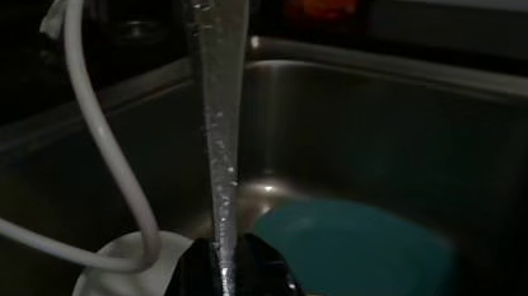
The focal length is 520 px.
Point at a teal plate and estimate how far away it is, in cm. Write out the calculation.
Pixel: (355, 253)
Endpoints: (258, 220), (451, 289)
Size in pixels = √((451 − 258)² + (289 − 220)²) = 205 px
Real size ≈ 19.5 cm
Distance from the camera = focal length × real size ÷ size in pixels = 520 × 19.5 ÷ 205 = 49.5 cm
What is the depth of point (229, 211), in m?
0.102
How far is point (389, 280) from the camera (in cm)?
48.1
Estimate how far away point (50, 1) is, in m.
0.488
